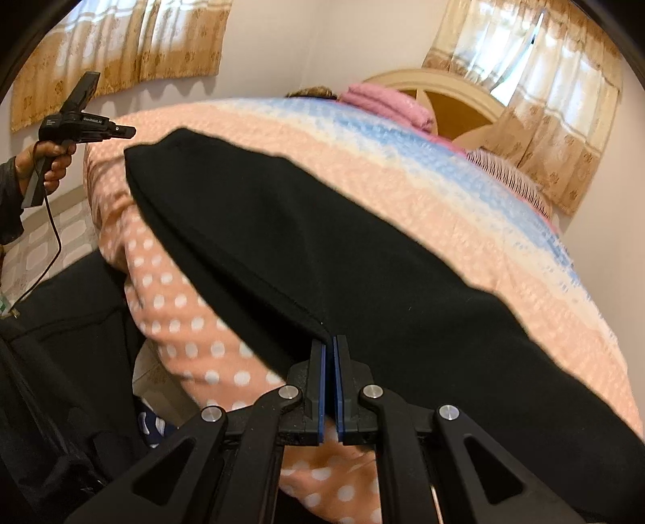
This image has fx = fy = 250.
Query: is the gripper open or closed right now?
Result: Closed, or nearly so
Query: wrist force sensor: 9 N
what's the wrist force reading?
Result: 9 N
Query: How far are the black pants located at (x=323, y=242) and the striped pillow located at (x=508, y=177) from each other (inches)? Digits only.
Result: 62.5
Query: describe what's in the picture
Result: A gripper reaches over a bed with a peach and blue cover and a long black garment laid across it, while a hand at the left holds a black device with a cable.
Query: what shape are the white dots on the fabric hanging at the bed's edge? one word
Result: Round
